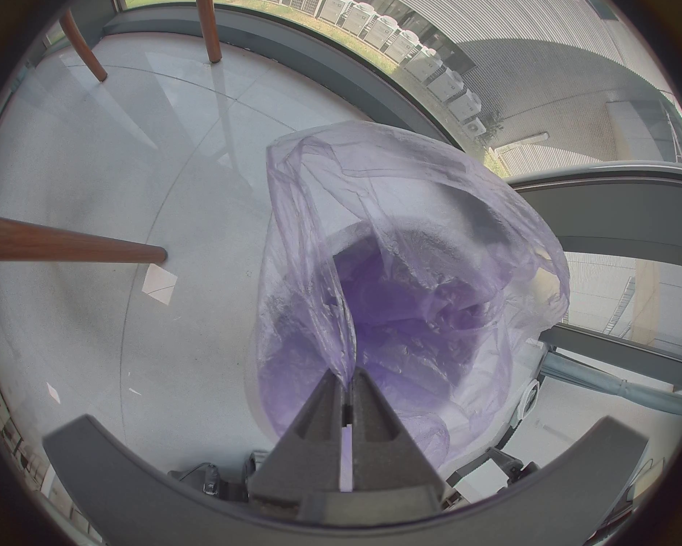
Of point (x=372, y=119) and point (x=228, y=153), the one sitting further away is point (x=372, y=119).
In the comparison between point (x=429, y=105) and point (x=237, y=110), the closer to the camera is point (x=237, y=110).
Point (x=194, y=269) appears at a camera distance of 263 millimeters.
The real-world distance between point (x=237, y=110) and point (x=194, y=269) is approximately 292 millimeters.
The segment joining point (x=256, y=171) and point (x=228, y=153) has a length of 61 millimeters.
